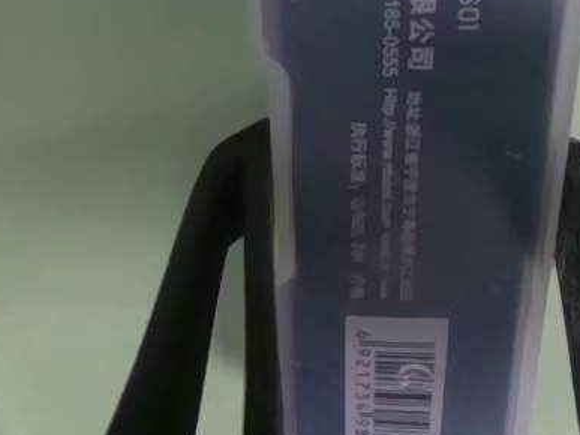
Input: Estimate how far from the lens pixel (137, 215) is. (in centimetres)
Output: Approx. 15.6cm.
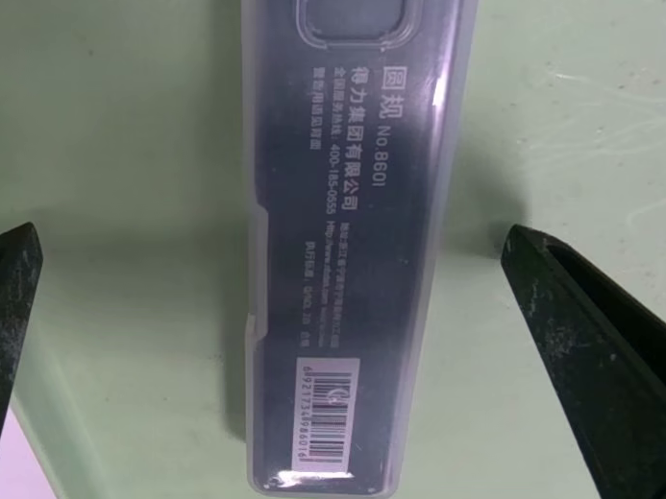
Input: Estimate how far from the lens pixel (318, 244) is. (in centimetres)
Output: Approx. 11.7cm.
